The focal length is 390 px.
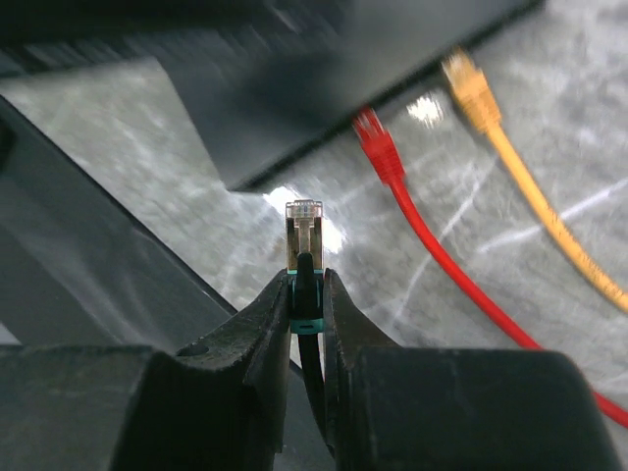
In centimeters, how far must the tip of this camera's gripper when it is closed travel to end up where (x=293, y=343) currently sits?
6.6

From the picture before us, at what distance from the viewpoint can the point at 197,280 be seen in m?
0.217

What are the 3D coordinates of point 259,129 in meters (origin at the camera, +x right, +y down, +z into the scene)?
(-0.028, -0.047, 0.174)

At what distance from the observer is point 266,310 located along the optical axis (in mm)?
102

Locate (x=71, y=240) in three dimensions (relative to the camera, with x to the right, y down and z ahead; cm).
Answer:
(-15.5, 0.5, 23.6)

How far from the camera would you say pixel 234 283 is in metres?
0.211

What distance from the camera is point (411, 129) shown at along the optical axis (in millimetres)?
180

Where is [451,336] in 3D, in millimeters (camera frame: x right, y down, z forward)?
(61, 48, 181)

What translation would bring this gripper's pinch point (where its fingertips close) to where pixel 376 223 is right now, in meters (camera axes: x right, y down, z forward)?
(0.032, -0.023, 0.038)

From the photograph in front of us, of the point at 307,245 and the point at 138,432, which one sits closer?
the point at 138,432

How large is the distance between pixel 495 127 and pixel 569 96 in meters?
0.038

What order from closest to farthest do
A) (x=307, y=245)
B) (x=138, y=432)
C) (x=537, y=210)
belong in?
(x=138, y=432), (x=307, y=245), (x=537, y=210)

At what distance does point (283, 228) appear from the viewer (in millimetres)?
201

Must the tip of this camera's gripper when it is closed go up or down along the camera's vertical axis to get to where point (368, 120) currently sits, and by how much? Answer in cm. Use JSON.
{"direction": "up", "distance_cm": 6.8}

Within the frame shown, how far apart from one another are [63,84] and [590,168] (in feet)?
0.948

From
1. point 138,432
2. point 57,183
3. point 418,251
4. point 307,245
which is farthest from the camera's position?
point 57,183

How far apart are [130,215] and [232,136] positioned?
92 mm

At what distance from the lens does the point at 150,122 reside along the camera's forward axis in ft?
0.719

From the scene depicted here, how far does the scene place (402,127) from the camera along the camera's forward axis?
18.1 cm

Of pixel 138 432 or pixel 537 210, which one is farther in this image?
pixel 537 210

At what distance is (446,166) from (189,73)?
0.128 m

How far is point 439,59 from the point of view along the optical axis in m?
0.156

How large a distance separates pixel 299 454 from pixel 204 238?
12.6 cm

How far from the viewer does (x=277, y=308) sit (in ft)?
0.344

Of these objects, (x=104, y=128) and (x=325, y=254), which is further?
(x=104, y=128)

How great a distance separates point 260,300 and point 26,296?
22.2 cm

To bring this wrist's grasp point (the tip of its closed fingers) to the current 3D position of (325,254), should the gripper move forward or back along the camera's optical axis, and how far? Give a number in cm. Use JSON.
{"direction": "forward", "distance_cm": 4.6}
